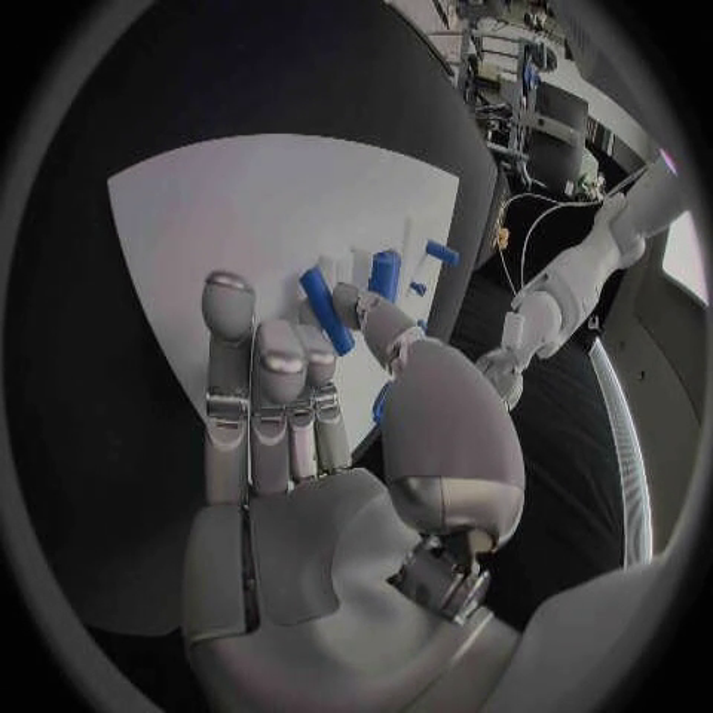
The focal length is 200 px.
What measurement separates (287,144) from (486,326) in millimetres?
1989

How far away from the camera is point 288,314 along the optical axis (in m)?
0.139

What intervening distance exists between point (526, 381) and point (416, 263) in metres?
1.556

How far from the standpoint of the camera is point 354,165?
0.401 feet

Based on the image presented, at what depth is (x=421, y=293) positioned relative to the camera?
24.1 centimetres

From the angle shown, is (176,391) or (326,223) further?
(326,223)

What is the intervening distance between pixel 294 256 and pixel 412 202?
147mm

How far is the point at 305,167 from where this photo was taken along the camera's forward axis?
10.0 centimetres

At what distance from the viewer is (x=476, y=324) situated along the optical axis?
1.591 m

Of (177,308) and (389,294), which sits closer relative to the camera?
(177,308)

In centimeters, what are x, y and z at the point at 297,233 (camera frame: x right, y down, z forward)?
(-3.5, -6.3, 11.7)

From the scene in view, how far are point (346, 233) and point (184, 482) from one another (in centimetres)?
21.5

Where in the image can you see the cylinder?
(327, 311)

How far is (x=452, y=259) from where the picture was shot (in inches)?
8.58

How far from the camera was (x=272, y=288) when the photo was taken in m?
0.121

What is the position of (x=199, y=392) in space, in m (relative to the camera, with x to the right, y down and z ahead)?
(-0.100, 0.020, 0.108)

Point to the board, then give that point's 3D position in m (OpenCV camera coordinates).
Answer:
(225, 208), at (-0.065, -0.060, 0.080)

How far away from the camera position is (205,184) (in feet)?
0.220

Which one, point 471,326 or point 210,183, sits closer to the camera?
point 210,183
